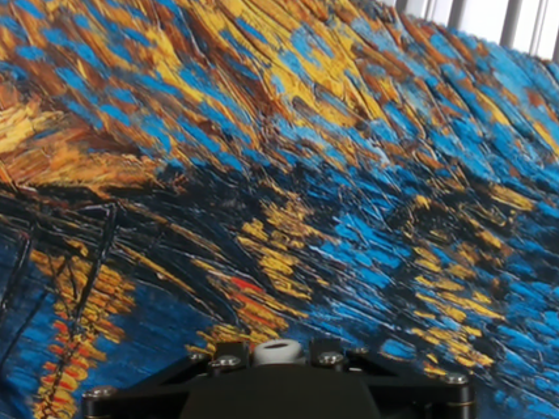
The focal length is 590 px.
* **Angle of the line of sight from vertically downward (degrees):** 1 degree
